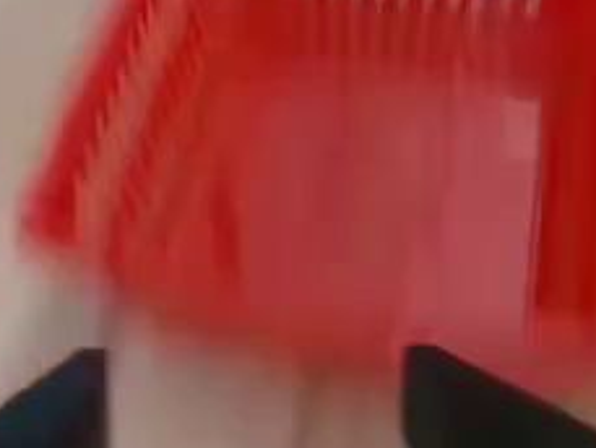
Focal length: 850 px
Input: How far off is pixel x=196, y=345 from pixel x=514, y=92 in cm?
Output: Somewhere around 10.9 cm.
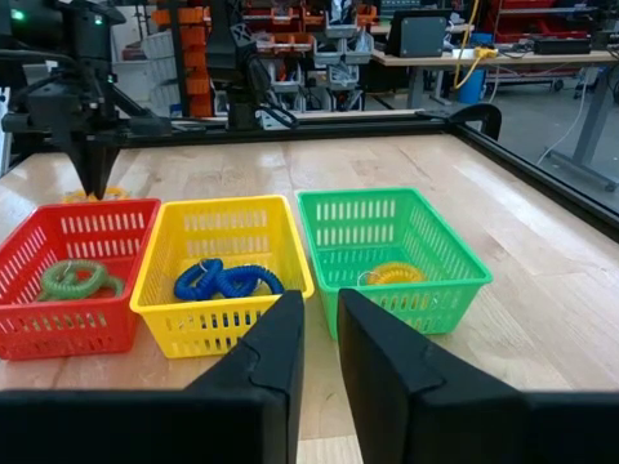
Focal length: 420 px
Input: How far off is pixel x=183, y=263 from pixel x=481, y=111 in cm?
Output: Somewhere around 59.3 cm.
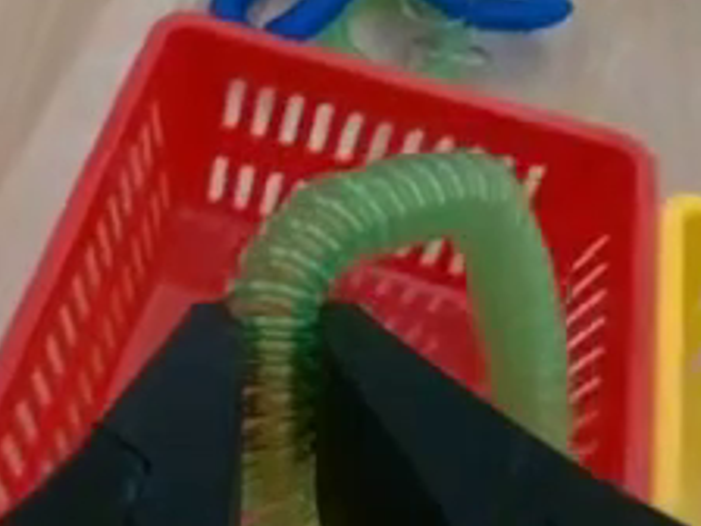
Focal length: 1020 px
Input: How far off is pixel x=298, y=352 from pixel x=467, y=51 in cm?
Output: Somewhere around 22.1 cm.
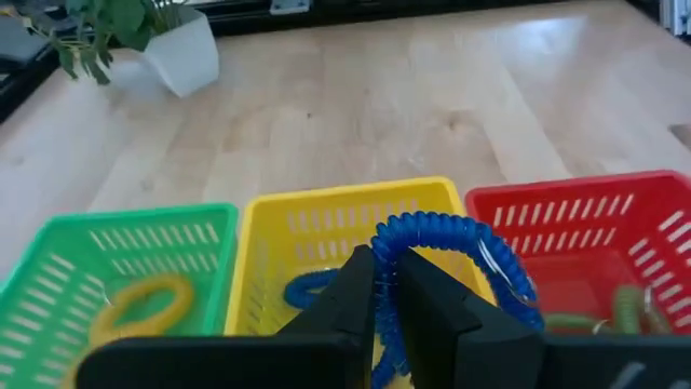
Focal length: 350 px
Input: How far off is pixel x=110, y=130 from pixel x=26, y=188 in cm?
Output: Somewhere around 8.6 cm.
